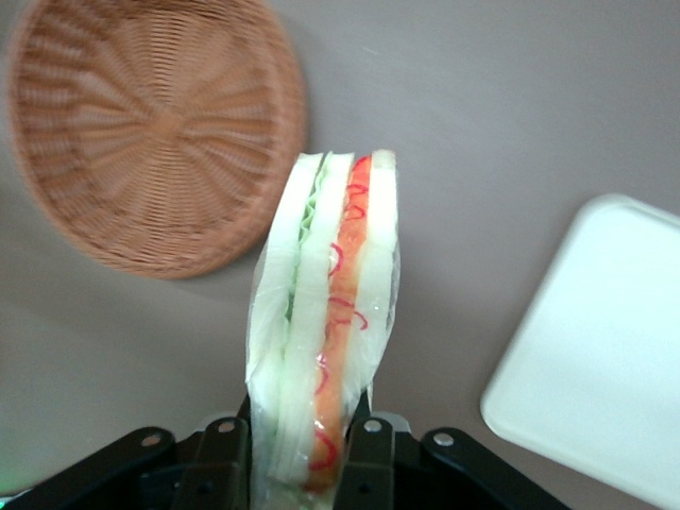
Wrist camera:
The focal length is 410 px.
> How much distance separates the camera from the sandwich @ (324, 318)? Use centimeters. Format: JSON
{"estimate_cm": 14.2}
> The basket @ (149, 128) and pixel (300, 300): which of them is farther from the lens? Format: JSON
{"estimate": "basket @ (149, 128)"}
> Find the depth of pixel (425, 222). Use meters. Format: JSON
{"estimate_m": 0.411}
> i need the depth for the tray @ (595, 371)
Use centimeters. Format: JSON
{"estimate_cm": 41.1}
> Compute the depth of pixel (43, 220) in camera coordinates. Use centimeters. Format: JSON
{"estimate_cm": 46.8}
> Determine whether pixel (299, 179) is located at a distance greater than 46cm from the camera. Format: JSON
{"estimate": false}
